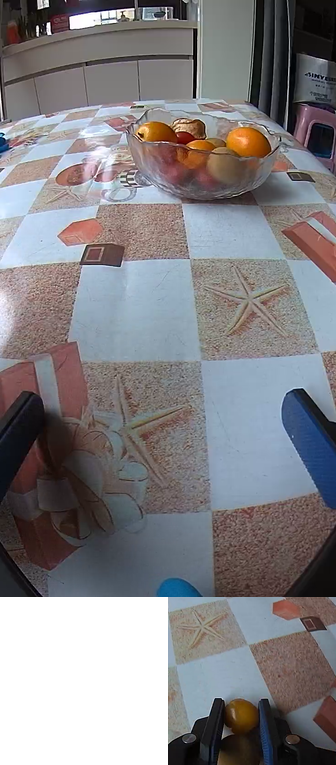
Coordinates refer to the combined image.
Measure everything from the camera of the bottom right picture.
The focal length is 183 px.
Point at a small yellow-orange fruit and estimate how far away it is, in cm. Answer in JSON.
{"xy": [241, 715], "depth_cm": 10.4}
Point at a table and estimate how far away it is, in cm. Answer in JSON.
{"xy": [210, 597], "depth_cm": 19.1}
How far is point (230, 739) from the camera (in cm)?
10.2
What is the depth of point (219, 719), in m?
0.093
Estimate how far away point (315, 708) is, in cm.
13.1
